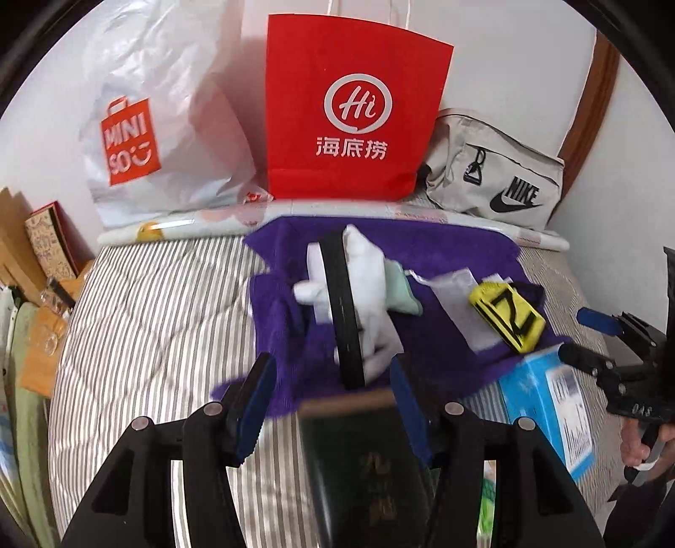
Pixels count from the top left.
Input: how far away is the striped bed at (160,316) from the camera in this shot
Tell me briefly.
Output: Depth: 9.3 inches.
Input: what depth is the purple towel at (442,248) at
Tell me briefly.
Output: The depth is 12.8 inches.
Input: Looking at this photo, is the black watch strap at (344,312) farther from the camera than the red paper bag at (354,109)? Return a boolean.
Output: false
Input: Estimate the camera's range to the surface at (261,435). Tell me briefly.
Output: Depth: 7.4 inches.
